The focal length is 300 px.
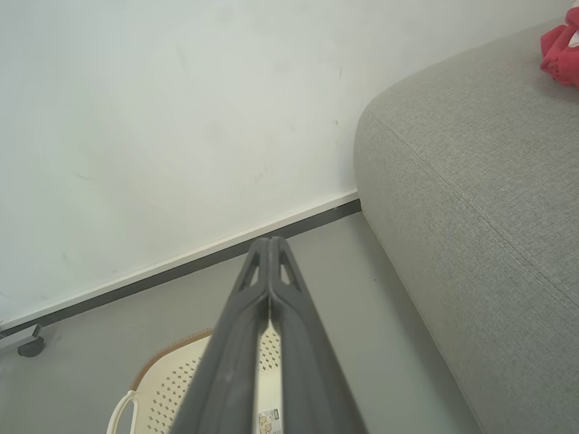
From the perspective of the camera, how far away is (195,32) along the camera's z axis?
485 mm

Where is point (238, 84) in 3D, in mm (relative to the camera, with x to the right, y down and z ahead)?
(-94, -244, 541)

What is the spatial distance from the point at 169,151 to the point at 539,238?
0.589 metres

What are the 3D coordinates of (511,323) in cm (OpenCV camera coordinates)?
(16.1, 7.8, 21.5)

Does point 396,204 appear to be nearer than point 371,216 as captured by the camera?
Yes

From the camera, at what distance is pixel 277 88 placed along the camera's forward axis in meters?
0.554

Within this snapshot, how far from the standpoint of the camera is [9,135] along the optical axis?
52.7 cm

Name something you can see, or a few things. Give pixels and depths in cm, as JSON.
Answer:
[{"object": "seat", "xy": [509, 193], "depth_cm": 24.4}, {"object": "basket", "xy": [166, 383], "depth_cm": 46.7}]

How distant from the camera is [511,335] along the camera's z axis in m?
0.215

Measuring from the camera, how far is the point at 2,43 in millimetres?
446

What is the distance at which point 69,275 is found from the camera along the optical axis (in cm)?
73.9

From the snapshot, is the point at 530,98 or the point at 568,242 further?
the point at 530,98

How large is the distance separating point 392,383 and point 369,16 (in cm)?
59.9

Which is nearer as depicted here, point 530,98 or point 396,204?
point 530,98

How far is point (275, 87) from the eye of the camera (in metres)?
0.553

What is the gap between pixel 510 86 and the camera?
31.5 cm

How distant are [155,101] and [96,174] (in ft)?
0.685

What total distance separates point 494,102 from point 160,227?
66.4cm
